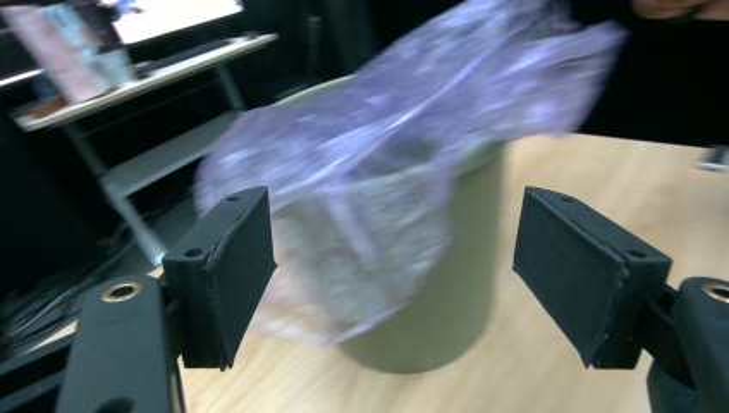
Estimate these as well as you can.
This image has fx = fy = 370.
The segment joining the pale green bin at x=447, y=291 and point x=318, y=71 has a length of two hundred five centimetres.
From the lens, point x=79, y=138 is about one hundred fifty-eight centimetres away.
The segment joining point x=420, y=370 and point x=47, y=262 has a length of one hundred eighty-three centimetres.
